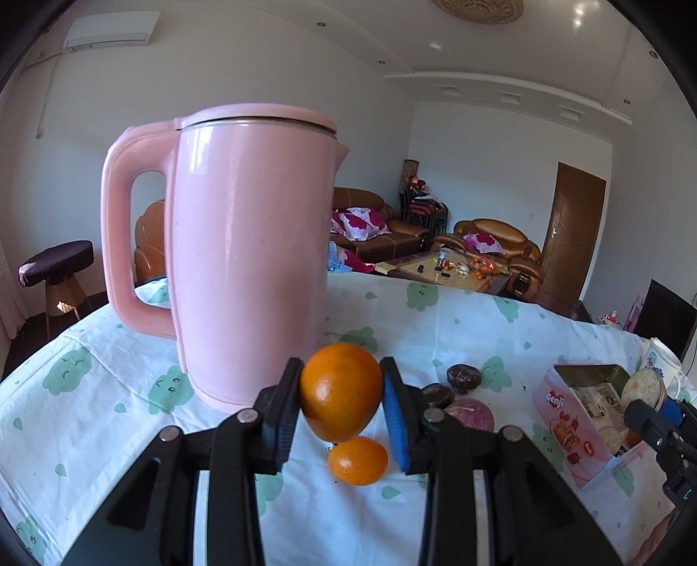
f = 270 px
How far does the camera sit from the counter at pixel (458, 322) in millimeters?

about 322 mm

How far does the camera sit from the kettle at pixel (248, 261) in millimeters?

about 158 mm

How far does the camera sit from the spot at pixel (199, 202) in millimeters?

about 138 mm

